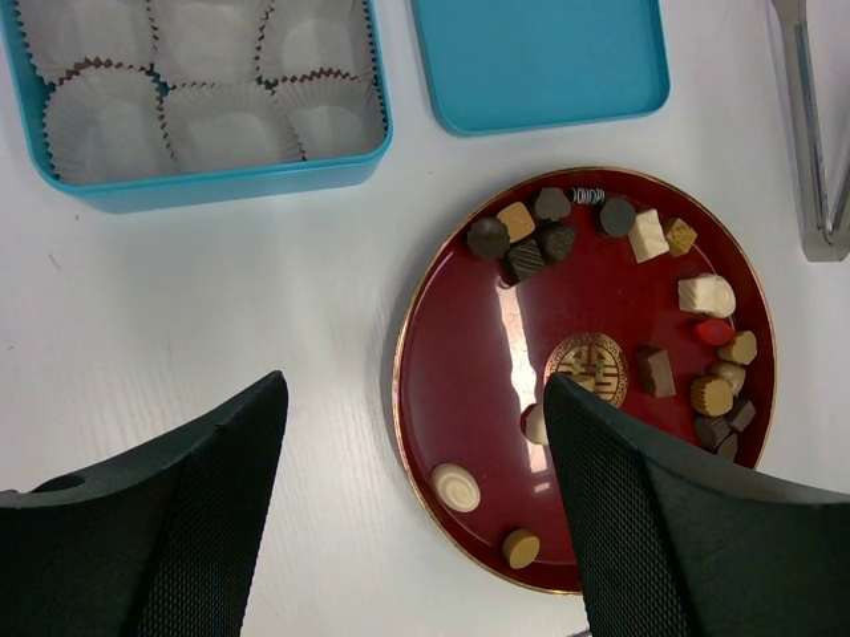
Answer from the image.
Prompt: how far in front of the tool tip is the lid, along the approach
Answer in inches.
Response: 11.6

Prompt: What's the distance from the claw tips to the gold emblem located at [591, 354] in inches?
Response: 10.6

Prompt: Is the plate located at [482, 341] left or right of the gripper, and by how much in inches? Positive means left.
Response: -1.7

